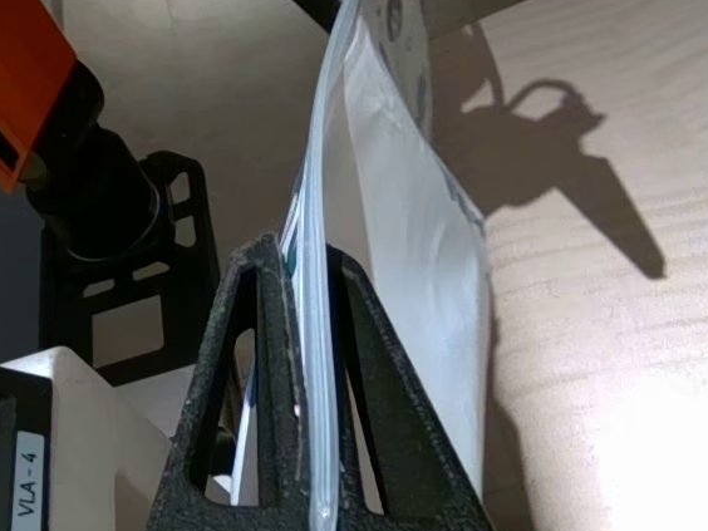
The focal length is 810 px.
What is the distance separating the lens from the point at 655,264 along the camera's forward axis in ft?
1.34

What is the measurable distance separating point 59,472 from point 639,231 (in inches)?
11.54

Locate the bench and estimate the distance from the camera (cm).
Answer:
(688, 338), 38.2 cm

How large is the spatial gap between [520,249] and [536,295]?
0.03 m

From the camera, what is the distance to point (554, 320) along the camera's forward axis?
1.334 feet

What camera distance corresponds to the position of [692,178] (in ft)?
1.40

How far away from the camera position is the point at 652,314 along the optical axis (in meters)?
0.39

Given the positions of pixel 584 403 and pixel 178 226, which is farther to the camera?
pixel 178 226

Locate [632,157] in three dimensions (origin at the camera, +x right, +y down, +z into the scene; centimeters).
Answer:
(13.8, -5.5, 44.5)

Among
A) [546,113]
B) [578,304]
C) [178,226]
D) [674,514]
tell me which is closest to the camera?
[674,514]

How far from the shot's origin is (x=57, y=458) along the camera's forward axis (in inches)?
11.16

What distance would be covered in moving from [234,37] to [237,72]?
0.414ft

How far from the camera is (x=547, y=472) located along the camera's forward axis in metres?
0.37

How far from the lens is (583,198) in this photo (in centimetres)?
43.9

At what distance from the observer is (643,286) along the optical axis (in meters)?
0.40

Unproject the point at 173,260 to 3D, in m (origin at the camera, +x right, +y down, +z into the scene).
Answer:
(-0.144, -0.005, 0.631)

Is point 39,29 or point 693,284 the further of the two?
point 39,29

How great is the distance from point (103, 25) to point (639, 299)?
2.04 meters
